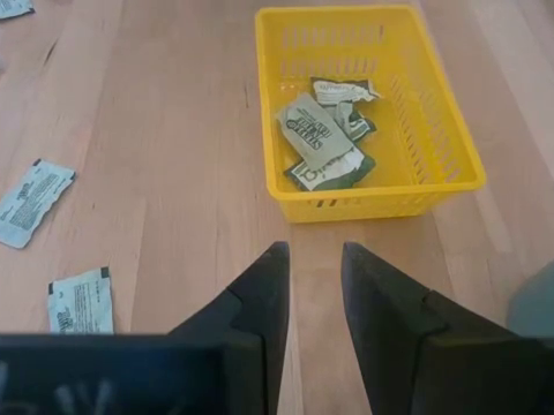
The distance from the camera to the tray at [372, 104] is 28.4 cm.
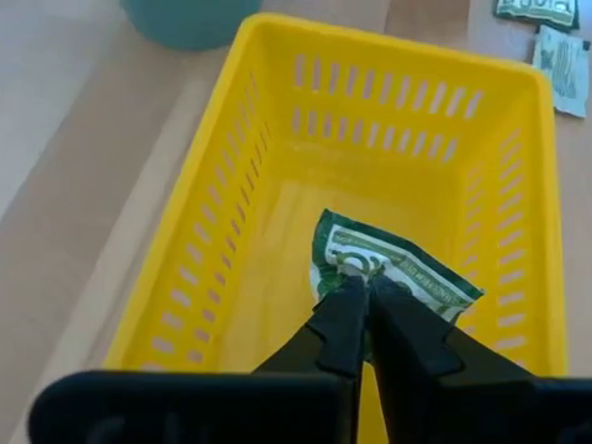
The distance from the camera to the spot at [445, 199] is 17.8 cm.
